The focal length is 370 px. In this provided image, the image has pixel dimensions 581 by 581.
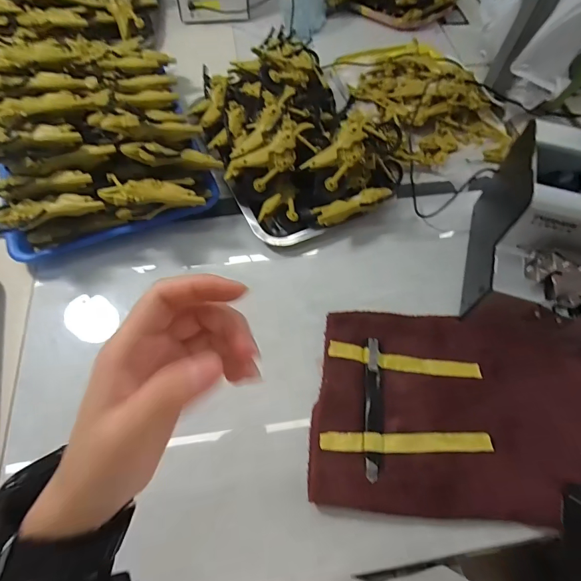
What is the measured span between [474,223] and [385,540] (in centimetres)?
37.7

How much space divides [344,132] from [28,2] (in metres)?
0.553

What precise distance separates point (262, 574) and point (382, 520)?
11.4 centimetres

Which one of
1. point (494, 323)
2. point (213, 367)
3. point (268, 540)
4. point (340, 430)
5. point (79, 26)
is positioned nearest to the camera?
point (213, 367)

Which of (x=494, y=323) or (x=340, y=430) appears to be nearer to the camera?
(x=340, y=430)

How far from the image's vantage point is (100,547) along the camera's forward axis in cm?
20.5

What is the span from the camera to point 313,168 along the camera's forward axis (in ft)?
1.499

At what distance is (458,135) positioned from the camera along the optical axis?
1.842ft

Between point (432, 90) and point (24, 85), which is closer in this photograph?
point (24, 85)

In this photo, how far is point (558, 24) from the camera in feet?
1.577

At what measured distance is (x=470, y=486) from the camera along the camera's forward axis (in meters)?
0.344

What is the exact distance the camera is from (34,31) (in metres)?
0.585

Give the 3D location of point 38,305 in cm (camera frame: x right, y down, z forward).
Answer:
(-28.7, 1.7, 42.8)

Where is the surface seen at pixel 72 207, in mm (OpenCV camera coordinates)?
(-230, -87, 395)

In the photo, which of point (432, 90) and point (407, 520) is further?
point (432, 90)

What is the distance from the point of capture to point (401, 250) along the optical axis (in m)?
0.481

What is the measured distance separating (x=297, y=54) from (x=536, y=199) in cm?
34.8

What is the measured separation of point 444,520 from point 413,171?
0.428m

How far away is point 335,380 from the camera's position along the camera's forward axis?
384mm

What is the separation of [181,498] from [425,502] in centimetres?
21.4

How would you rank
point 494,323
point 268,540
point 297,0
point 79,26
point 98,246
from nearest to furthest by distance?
point 268,540 → point 494,323 → point 98,246 → point 79,26 → point 297,0

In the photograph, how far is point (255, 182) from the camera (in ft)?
1.506

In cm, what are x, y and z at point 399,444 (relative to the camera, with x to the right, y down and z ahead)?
(10.5, 14.8, 36.1)
